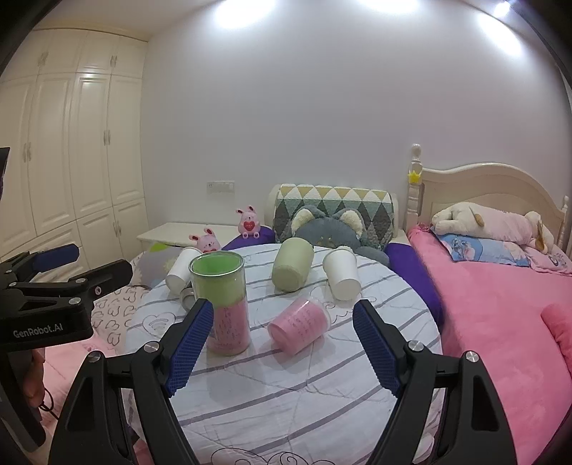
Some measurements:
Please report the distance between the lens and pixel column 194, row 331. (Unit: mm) From the look of it, pixel column 194, row 331 is 88 mm from the camera.
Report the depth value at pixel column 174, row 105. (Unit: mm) From where the picture was taken, pixel column 174, row 105 is about 1385 mm away.
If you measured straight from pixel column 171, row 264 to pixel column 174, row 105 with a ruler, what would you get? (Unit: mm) A straight line from pixel column 171, row 264 to pixel column 174, row 105 would be 1297 mm long.
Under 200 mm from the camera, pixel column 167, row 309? No.
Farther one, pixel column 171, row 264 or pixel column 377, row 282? Ranking pixel column 171, row 264 and pixel column 377, row 282 by depth, the farther comes out as pixel column 171, row 264.
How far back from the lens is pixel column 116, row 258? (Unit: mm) The photo places pixel column 116, row 258 at a depth of 1589 mm.
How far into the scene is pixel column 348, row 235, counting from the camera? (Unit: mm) The distance from the camera to pixel column 348, row 235 is 1015 mm.
